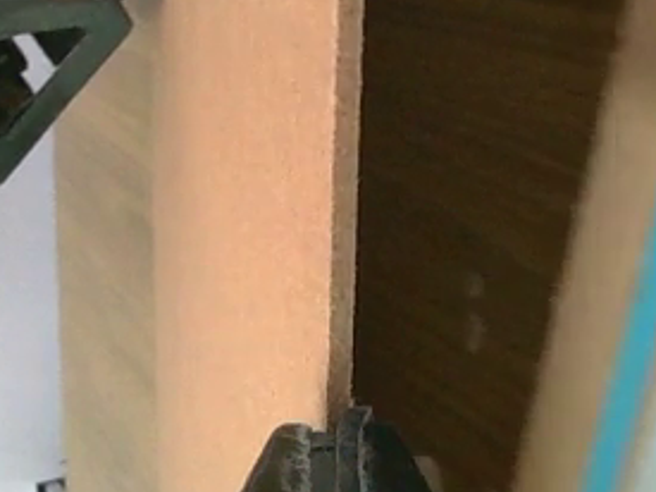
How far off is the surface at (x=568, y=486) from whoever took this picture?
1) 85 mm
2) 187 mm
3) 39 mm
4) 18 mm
2

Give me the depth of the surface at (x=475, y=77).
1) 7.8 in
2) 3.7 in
1

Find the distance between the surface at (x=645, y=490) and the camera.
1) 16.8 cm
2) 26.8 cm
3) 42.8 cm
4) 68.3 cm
1

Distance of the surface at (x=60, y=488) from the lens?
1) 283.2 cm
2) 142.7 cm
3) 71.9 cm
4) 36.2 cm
3

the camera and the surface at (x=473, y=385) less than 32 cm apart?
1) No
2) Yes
2

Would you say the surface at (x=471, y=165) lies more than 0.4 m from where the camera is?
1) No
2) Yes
1

